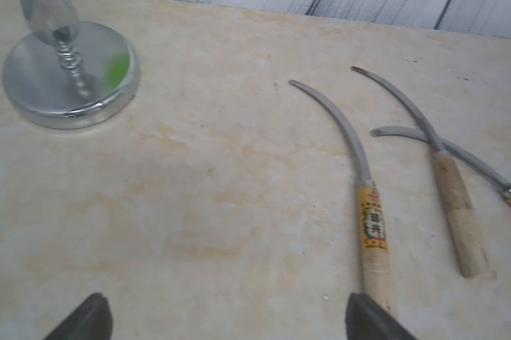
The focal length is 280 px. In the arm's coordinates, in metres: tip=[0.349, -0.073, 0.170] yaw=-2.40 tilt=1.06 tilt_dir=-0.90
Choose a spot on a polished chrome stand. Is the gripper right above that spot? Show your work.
Polished chrome stand: pixel (71, 68)
Where the gripper would land: (196, 326)
Offset right in the picture ≈ -0.149 m
Offset up in the picture ≈ 0.226 m
Picture right, in the arm's axes = (cos(yaw), sin(yaw)) = (cos(-2.40), sin(-2.40)) = (-0.737, -0.675)
Picture up, in the arm's axes = (-sin(yaw), cos(yaw)) = (0.675, -0.737)
Move = offset right × picture right + offset up × picture up = -0.149 × (-0.737, -0.675) + 0.226 × (0.675, -0.737) = (0.262, -0.066) m
New position = tip + move = (0.349, -0.073) + (0.262, -0.066) = (0.611, -0.139) m
Length of the move = √(0.262² + (-0.066)²) = 0.270 m
Lined up (within 0.02 m)? 0.270 ≥ 0.02, so no
